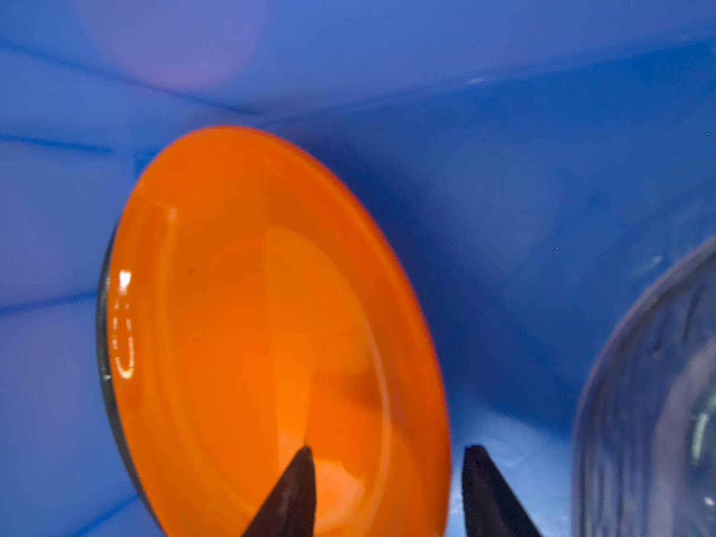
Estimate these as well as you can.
State the up/down offset of the blue plastic bin at pixel <560, 99> from the gripper's pointing line in the gripper's frame. A rough figure will do.
Answer:
8 centimetres up
what in-plane offset gets the end effector aligned with the orange plate at pixel <270, 344> in the wrist cam view
A rough figure will do.
Answer:
4 centimetres left, then 0 centimetres up
If the hand keeps moving straight where it points, how far until the fingertips are level with the blue plastic bin at pixel <560, 99>? A rough figure will do.
Answer:
4 centimetres
Would the hand remain short of the orange plate at pixel <270, 344> following a 7 centimetres forward move along its axis? Return a boolean.
Answer:
False
